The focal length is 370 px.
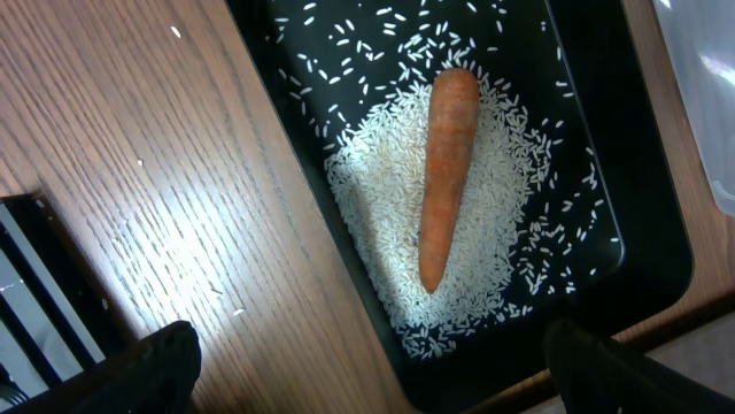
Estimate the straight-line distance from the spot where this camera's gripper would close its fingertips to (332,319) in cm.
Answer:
14.9

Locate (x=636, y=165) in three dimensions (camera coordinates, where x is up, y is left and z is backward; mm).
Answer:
(25, -160, -222)

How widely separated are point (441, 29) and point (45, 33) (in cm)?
21.6

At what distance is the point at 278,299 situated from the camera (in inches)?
9.09

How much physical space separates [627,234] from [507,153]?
10.2 centimetres

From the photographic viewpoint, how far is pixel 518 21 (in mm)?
224

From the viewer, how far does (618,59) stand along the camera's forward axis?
0.669 ft

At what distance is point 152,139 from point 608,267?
30.0cm

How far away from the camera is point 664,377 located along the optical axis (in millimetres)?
62

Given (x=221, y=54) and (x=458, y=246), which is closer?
(x=221, y=54)

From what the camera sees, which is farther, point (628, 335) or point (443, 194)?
point (628, 335)

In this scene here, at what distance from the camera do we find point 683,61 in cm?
24.1

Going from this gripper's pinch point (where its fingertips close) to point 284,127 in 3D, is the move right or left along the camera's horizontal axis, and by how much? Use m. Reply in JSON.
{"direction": "left", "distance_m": 0.046}

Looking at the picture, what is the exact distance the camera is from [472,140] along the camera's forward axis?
21.0cm

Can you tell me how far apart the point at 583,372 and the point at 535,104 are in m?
0.194

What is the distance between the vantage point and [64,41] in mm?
197

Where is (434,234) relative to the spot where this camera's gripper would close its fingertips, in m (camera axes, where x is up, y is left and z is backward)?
(0.018, -0.038, -0.121)

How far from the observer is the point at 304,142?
0.711 feet

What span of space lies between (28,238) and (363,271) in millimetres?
179

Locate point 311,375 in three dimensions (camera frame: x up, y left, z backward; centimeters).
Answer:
(-10.9, 3.8, -24.0)

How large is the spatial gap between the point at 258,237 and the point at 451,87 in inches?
5.51

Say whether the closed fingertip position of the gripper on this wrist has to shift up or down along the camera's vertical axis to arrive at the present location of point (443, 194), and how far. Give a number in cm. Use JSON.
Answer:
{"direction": "up", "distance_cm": 4.1}

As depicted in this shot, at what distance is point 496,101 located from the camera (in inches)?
9.00

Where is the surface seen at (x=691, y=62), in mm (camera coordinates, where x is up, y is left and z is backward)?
(95, -211, -242)
